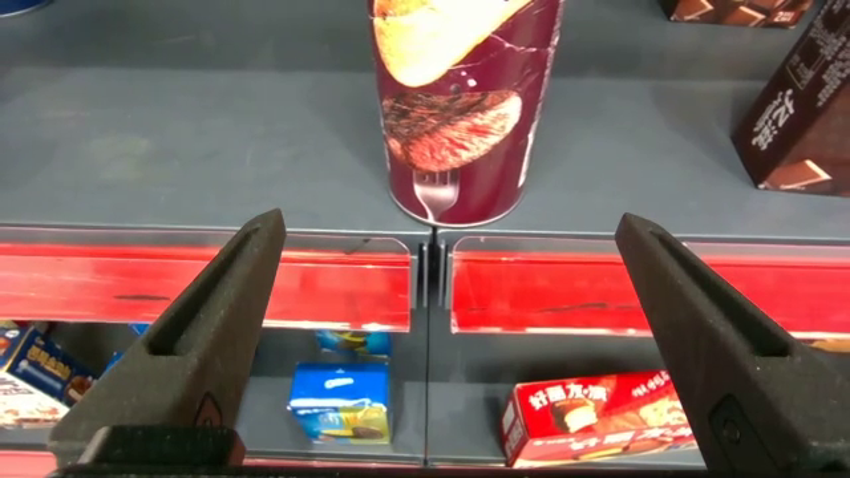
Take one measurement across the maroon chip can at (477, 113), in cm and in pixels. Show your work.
Actual span: about 6.1 cm
Edge pixels: (381, 113), (539, 113)
Span in the image = 539 - 381 = 158 px
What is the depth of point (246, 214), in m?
0.202
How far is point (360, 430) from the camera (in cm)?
47.2
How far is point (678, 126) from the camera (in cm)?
24.2
